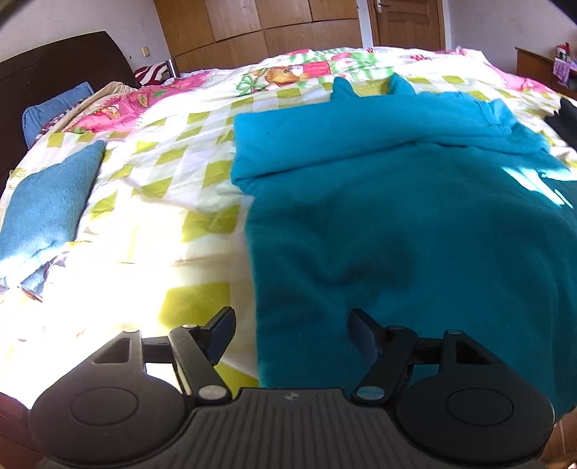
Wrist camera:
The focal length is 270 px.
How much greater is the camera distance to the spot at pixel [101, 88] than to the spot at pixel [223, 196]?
Around 53.1 cm.
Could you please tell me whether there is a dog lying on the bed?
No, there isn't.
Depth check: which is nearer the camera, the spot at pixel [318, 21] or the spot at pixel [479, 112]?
The spot at pixel [479, 112].
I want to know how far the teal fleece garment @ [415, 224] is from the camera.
Around 19.0 cm.
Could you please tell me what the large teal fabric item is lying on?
It is lying on a bed with patterned bedding.
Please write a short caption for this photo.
Teal fabric spread out on a bed
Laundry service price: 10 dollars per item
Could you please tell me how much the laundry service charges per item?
The laundry service charges 10 dollars per item.
